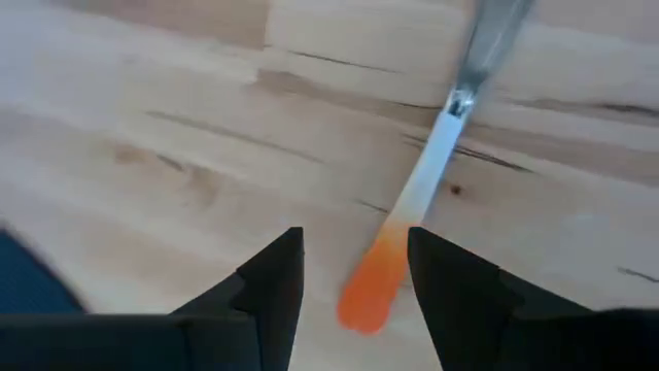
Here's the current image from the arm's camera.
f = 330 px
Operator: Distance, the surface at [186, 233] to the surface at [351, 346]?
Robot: The distance is about 3.8 in.
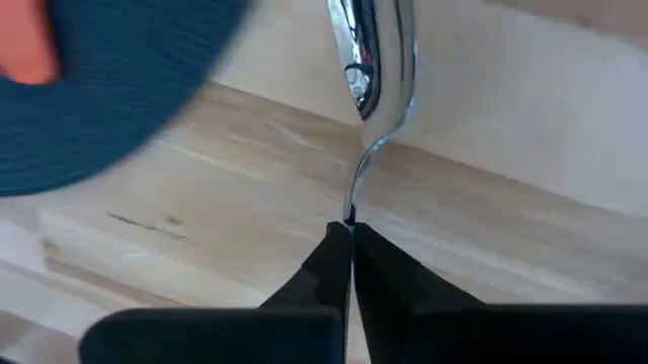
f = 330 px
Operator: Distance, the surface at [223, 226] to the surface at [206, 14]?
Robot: The distance is about 3.2 in.
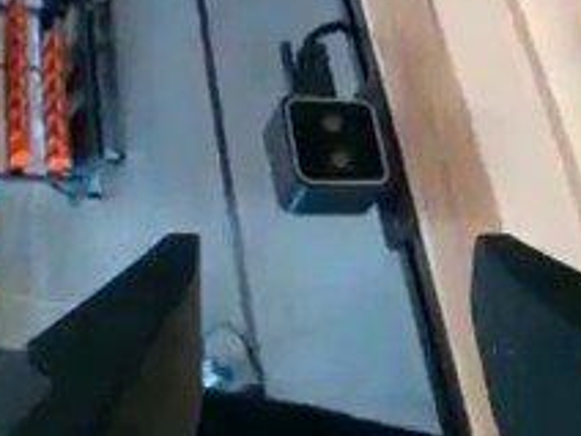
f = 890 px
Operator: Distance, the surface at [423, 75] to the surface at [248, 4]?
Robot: The distance is about 87.3 in.
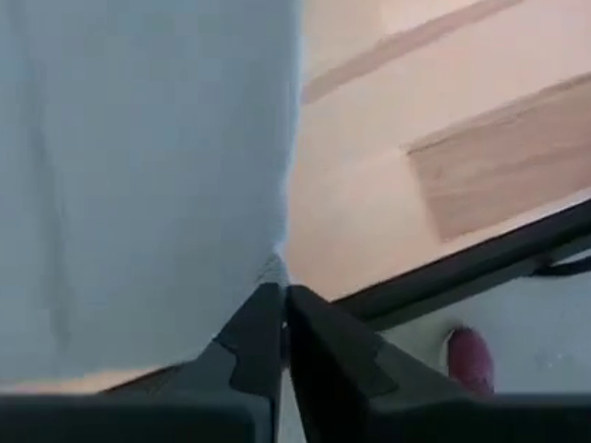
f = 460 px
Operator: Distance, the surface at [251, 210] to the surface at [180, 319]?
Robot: The distance is about 2.3 in.
